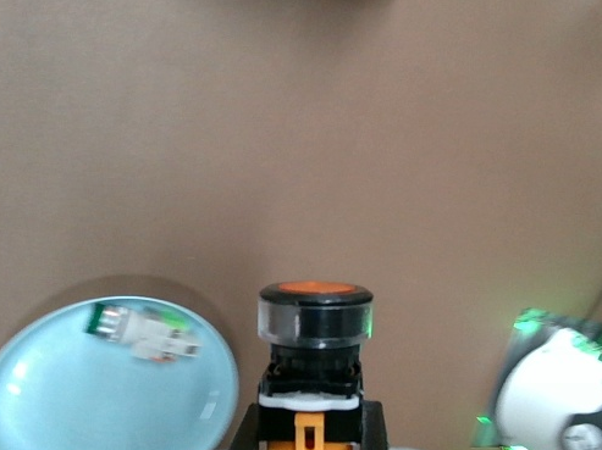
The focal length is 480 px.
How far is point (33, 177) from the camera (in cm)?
32.4
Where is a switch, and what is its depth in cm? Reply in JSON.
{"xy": [311, 320], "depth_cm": 13.5}
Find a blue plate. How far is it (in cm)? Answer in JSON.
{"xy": [61, 422], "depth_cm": 37.2}
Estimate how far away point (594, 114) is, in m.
0.547
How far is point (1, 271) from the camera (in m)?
0.331
